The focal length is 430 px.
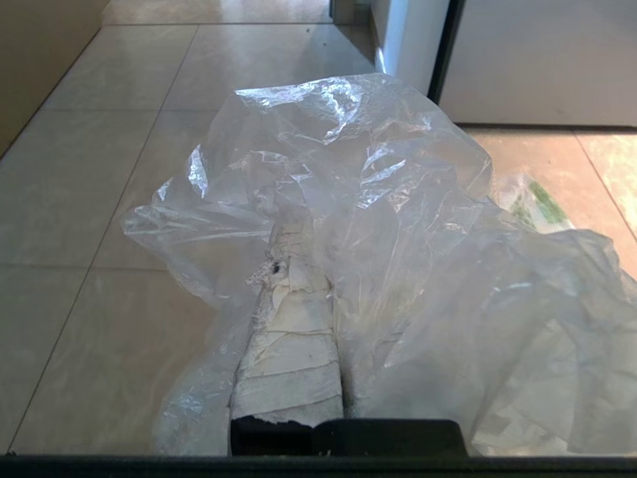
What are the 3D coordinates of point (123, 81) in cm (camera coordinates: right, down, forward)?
(-67.4, -54.2, 141.8)

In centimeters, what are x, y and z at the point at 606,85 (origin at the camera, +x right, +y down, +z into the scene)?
(74.2, -39.7, 116.4)

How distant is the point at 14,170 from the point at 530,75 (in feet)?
4.593

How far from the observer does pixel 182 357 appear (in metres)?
0.785

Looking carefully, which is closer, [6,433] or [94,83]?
[6,433]

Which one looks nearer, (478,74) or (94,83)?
(478,74)

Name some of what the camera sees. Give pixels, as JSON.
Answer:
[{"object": "trash bag", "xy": [363, 166]}]

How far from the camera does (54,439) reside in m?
0.680

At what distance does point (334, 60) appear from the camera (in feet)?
4.998

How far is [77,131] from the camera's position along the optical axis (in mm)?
1230

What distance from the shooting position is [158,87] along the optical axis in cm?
139.7

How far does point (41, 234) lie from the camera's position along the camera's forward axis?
968 millimetres

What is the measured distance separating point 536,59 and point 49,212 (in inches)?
50.25

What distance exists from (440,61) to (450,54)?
4.1 centimetres

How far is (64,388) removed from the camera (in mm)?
737

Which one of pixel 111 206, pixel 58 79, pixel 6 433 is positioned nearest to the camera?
pixel 6 433

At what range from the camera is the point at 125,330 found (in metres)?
0.815

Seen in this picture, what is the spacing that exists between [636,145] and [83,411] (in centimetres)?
149.7
